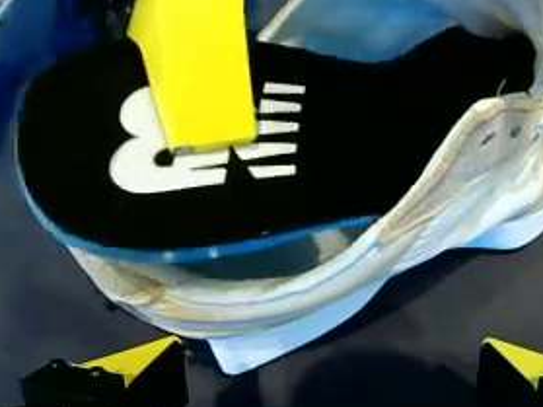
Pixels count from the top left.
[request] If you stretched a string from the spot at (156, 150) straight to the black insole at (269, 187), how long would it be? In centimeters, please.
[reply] about 2.6 centimeters
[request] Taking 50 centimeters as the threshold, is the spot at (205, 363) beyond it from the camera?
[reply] nope
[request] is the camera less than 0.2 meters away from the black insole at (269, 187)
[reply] yep
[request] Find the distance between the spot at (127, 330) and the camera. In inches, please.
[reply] about 8.1 inches
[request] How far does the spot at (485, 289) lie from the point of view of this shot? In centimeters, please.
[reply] about 17.5 centimeters
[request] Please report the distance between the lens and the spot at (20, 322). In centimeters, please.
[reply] about 22.3 centimeters
